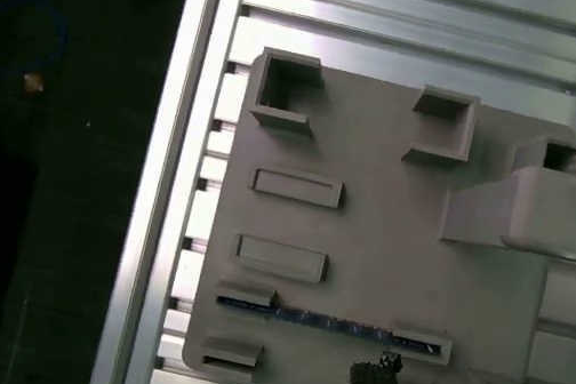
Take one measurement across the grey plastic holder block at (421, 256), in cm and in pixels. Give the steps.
Physical span: about 21.6 cm
Endpoints: (218, 209), (543, 285)
Apparent span = sqrt((543 - 218)^2 + (285 - 209)^2) = 334 px
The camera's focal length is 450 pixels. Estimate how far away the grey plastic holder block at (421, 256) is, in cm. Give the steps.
Distance = focal length * physical span / apparent span = 450 * 21.6 / 334 = 29.1 cm
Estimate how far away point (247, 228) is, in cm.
28.9
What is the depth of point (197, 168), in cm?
29.7
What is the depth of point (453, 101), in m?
0.26
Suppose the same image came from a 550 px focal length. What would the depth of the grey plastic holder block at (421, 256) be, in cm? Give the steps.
Distance = focal length * physical span / apparent span = 550 * 21.6 / 334 = 35.6 cm
